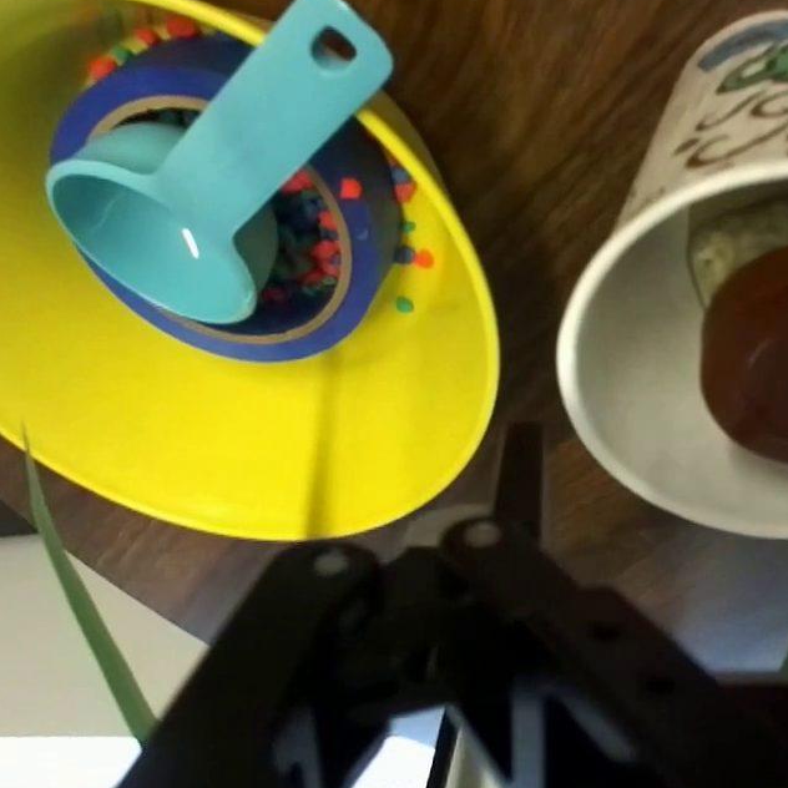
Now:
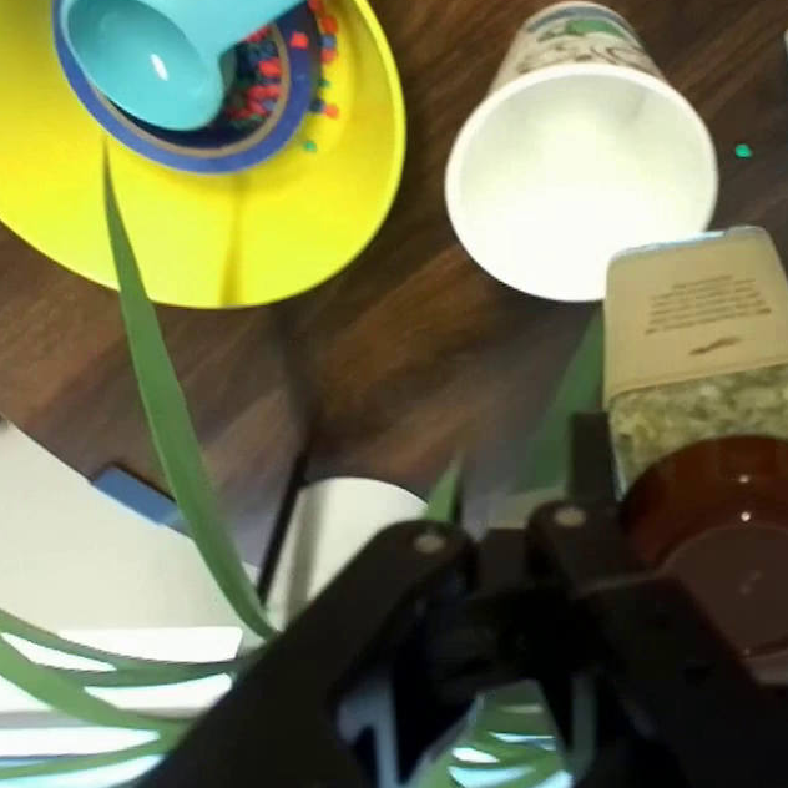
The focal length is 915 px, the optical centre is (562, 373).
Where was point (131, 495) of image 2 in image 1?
hidden
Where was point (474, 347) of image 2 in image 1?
[656, 519]
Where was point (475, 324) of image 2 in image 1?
hidden
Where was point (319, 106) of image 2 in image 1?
[407, 255]
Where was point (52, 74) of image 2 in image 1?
[78, 266]
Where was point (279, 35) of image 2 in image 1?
[324, 185]
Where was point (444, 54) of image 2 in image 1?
[564, 157]
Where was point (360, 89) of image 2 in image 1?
[451, 232]
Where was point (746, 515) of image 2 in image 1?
moved
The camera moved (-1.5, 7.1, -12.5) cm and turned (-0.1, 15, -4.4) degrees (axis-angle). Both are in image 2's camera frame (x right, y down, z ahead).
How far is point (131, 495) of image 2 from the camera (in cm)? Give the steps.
In image 1: hidden, so can't triangulate
Depth: about 55.1 cm
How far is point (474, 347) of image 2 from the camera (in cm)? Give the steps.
In image 1: (656, 519)
Lens distortion: small
With the camera's turn undone = (656, 519) rotated by (0.1, -15, 4.4) degrees = (403, 516)
Parallax in y = 516 - 347 = 169 px
Pixels from centre = 516 - 373 = 143 px
Depth = (focal length * move down - pixels from centre * move ahead) / parallax = (915 * 7.1 - 143 * (-12.5)) / 169 = (6496.5 - (-1787.5)) / 169 = 8284 / 169 = 49.0 cm
